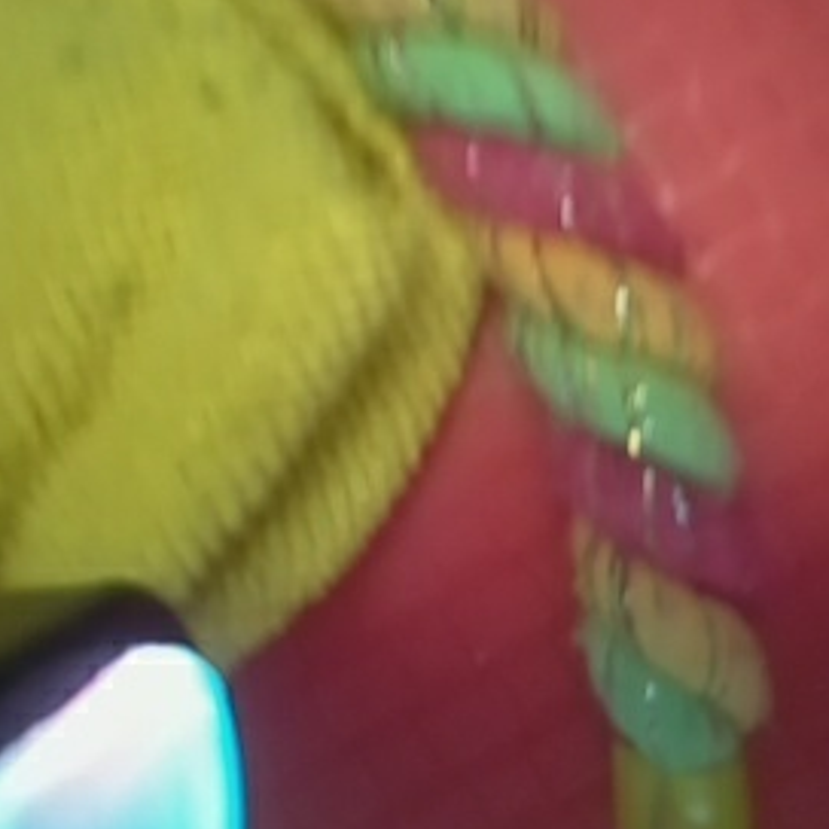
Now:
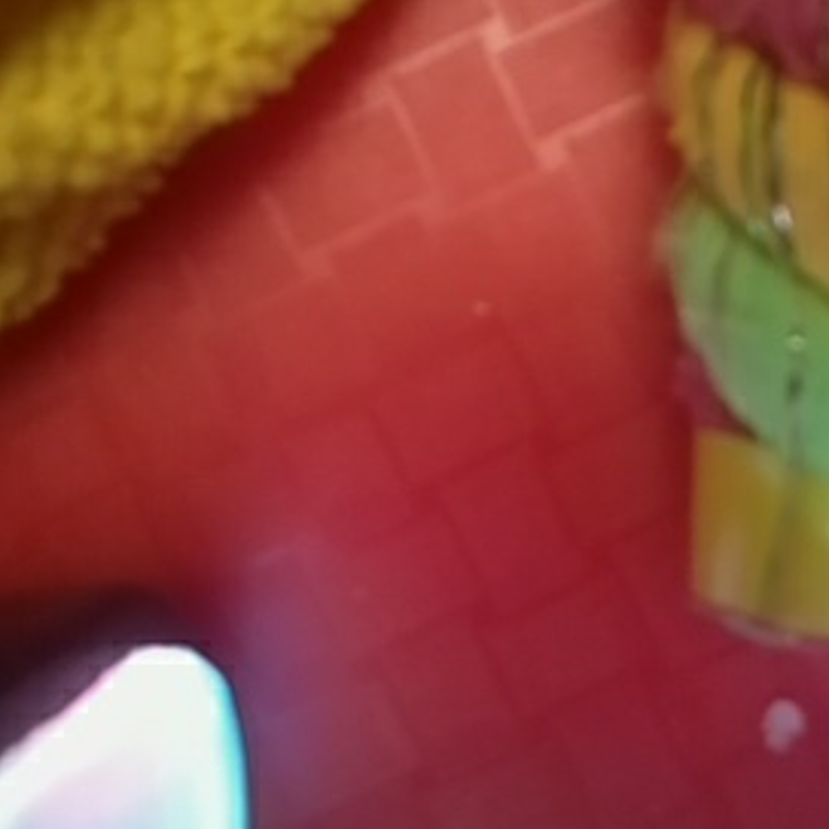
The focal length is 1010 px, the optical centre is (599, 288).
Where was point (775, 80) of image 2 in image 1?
[626, 559]
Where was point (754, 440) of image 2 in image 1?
[635, 750]
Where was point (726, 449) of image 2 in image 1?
[623, 753]
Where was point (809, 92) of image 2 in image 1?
[643, 566]
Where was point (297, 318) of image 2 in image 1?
[368, 674]
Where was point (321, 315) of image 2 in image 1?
[383, 671]
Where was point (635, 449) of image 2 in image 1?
[582, 737]
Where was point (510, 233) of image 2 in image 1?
[493, 611]
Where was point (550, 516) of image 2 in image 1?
[533, 783]
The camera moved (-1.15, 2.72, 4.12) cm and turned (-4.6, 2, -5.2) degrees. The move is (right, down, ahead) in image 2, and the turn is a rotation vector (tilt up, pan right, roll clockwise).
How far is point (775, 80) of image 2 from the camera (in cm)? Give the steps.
Same point in image 1: (626, 559)
Lens distortion: small
Without the rotation = (626, 559) rotated by (4.6, -2, 5.2) degrees = (570, 474)
Disparity in y = 474 − 80 = 394 px
Pixels from centre = 474 − 288 = 186 px
Depth = (focal length × move down − pixels from centre × move ahead) ÷ disparity = (1010 × 2.72 − 186 × 4.12) ÷ 394 = (2747.2 − 766.32) ÷ 394 = 1980.88 ÷ 394 = 5.0 cm
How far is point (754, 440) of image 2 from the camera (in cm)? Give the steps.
Same point in image 1: (635, 750)
Lens distortion: small
Without the rotation = (635, 750) rotated by (4.6, -2, 5.2) degrees = (562, 655)
Disparity in y = 655 − 440 = 215 px
Pixels from centre = 655 − 288 = 367 px
Depth = (focal length × move down − pixels from centre × move ahead) ÷ disparity = (1010 × 2.72 − 367 × 4.12) ÷ 215 = (2747.2 − 1512.04) ÷ 215 = 1235.16 ÷ 215 = 5.7 cm
